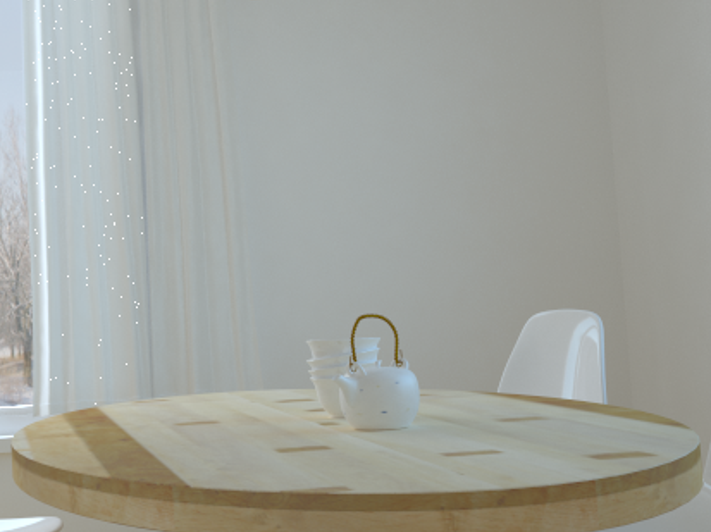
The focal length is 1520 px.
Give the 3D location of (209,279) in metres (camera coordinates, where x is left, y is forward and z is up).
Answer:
(0.50, 5.25, -0.05)

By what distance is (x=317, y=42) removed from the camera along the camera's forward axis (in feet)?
17.8

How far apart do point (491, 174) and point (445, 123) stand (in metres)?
0.25

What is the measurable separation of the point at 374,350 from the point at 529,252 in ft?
8.42

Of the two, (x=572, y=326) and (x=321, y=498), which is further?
(x=572, y=326)

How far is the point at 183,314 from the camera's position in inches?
205

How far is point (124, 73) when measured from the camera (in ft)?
17.0

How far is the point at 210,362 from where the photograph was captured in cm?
523

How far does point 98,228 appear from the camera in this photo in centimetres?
513

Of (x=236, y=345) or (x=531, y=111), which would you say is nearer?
(x=236, y=345)

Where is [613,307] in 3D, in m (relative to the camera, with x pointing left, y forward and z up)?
(-0.92, 5.68, -0.14)

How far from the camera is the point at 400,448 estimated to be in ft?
8.21

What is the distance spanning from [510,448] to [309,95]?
10.3 feet

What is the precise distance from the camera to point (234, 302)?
5.26 metres

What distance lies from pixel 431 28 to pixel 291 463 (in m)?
3.42

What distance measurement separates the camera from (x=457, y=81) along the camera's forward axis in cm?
556

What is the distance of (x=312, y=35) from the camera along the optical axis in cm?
544

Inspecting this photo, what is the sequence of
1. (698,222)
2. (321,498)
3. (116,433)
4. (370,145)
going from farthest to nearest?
(370,145), (698,222), (116,433), (321,498)

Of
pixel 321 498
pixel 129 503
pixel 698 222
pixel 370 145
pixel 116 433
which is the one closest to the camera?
pixel 321 498

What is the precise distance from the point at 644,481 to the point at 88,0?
3.53 m

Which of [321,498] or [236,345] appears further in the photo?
[236,345]

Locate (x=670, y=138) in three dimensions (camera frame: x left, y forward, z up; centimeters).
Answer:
(-104, 524, 43)

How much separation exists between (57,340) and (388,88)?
4.87 ft
